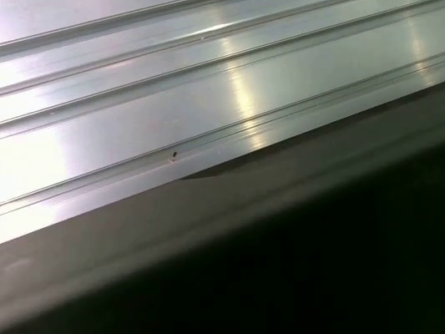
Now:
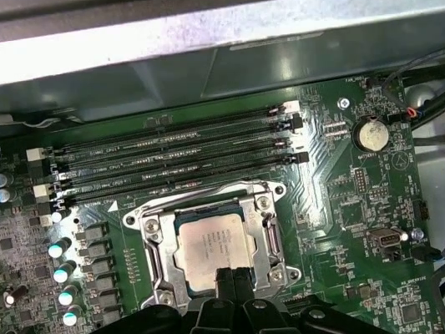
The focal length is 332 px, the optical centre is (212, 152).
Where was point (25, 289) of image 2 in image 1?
out of view
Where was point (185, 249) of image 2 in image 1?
out of view
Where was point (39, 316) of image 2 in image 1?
out of view
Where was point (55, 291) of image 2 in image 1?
out of view
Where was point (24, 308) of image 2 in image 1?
out of view
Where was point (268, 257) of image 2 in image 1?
out of view
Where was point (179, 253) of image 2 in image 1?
out of view
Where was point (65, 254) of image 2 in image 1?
out of view
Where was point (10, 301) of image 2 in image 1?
out of view
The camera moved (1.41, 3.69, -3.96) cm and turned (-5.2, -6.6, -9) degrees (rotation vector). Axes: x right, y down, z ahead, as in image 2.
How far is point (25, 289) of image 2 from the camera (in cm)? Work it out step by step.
Same point in image 1: out of view, so can't triangulate
Depth by eye ≈ 19.8 cm
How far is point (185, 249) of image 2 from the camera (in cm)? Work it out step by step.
Same point in image 1: out of view, so can't triangulate
Depth by eye ≈ 20.0 cm
